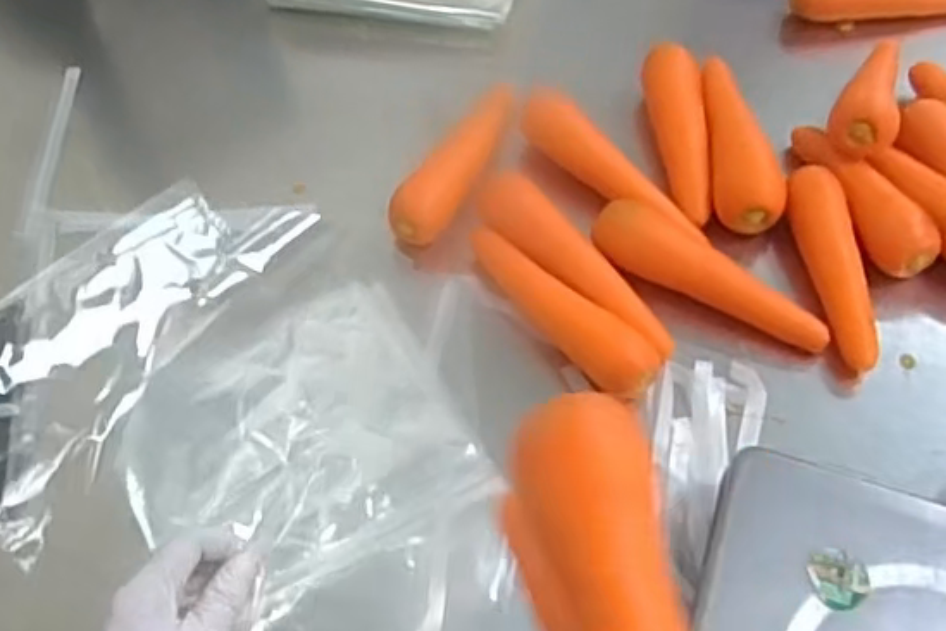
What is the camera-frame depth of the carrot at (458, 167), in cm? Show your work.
Opposite edges: (514, 95), (396, 240)
Actual span across the view ≈ 14.4 cm
Span in pixels = √((514 - 396)² + (240 - 95)²) = 187 px
Focal length ≈ 980 px
Distance = focal length · actual span / span in pixels = 980 · 14.4 / 187 = 75.5 cm
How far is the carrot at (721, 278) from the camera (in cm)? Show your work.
Opposite edges: (596, 219), (830, 337)
Actual span across the view ≈ 17.8 cm
Span in pixels = √((830 - 596)² + (337 - 219)²) = 262 px
Distance = focal length · actual span / span in pixels = 980 · 17.8 / 262 = 66.6 cm
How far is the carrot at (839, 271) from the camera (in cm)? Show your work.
Opposite edges: (805, 164), (863, 376)
Actual span across the view ≈ 15.0 cm
Span in pixels = √((863 - 805)² + (376 - 164)²) = 220 px
Distance = focal length · actual span / span in pixels = 980 · 15.0 / 220 = 66.8 cm
